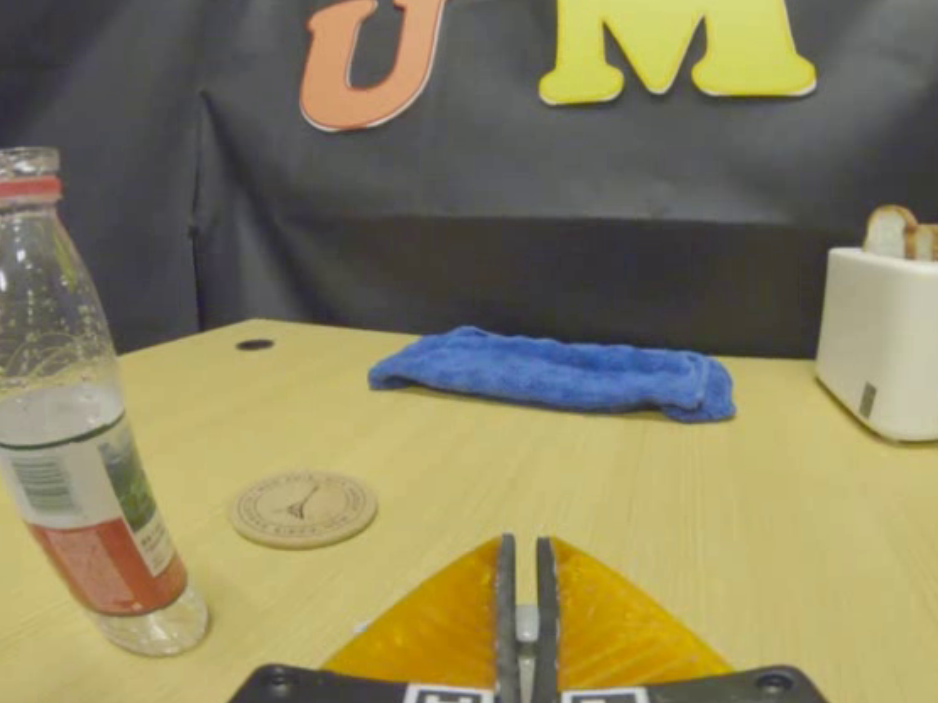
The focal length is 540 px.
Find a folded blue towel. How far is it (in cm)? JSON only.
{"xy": [555, 374], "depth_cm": 52.5}
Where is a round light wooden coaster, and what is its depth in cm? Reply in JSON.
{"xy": [303, 509], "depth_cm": 28.2}
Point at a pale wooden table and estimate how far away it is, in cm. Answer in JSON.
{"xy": [800, 565], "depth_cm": 23.1}
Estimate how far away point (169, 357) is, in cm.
60.8
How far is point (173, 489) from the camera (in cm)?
28.8
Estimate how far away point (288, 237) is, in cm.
83.2
